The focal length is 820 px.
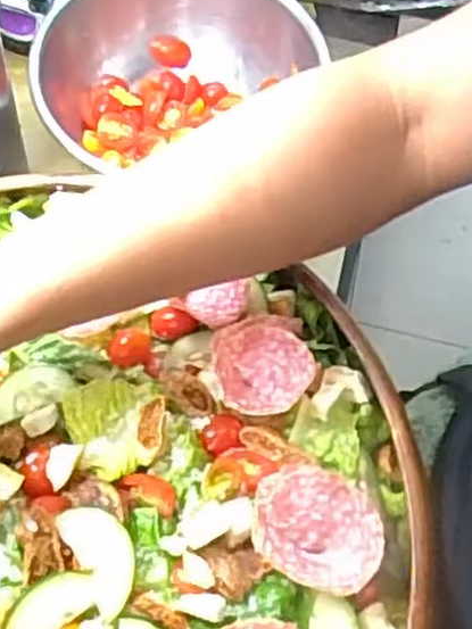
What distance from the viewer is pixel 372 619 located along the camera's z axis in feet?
1.291

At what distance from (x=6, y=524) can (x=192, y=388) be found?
10.8cm

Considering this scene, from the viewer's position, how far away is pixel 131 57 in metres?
0.600

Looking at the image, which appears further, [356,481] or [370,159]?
[356,481]

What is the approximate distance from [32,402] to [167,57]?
0.316 m

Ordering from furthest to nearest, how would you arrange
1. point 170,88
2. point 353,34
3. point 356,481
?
point 353,34 > point 170,88 > point 356,481

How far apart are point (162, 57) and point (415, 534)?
1.284 ft

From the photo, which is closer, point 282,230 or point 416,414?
point 282,230

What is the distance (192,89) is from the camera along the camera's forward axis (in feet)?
1.986

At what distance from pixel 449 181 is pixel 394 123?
0.147 feet

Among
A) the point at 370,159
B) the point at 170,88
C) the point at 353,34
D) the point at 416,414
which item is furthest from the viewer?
the point at 353,34

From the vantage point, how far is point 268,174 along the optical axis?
34.6 centimetres

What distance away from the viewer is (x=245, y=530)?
1.295 feet

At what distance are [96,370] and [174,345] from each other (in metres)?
0.049

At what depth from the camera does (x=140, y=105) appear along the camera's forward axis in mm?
595

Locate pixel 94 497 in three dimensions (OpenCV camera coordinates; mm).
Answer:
(-66, 84, 393)

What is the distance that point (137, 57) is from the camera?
601 millimetres

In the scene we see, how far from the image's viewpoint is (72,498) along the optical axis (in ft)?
1.289

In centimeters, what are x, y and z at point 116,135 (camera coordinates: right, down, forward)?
(-8.5, -12.7, 57.0)

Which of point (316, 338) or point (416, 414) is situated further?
point (416, 414)

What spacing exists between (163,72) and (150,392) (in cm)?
29.1

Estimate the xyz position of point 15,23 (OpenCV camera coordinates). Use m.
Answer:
(-0.170, -0.224, 0.604)

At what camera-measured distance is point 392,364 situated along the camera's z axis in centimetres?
151.6
